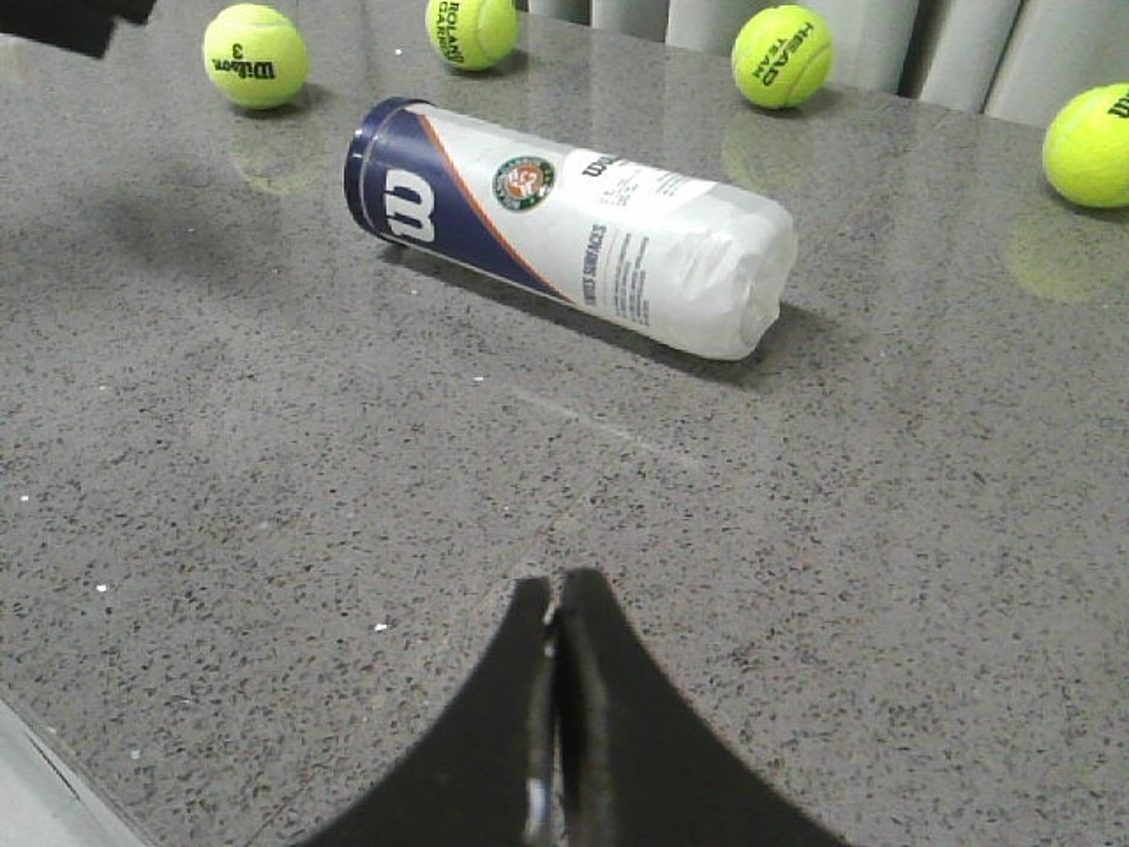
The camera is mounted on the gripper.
What would you say the width of the can is?
a) 25.3 cm b) 48.1 cm c) 13.3 cm d) 7.0 cm
Answer: d
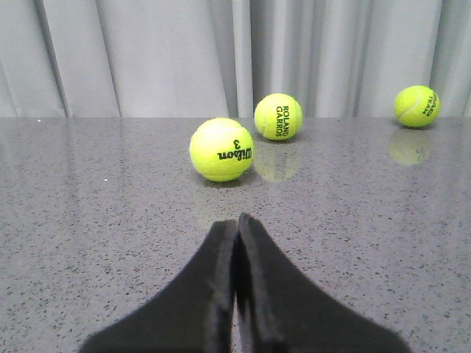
What would you say the width of the Wilson tennis ball is?
a) 6.7 cm b) 12.9 cm c) 3.5 cm
Answer: a
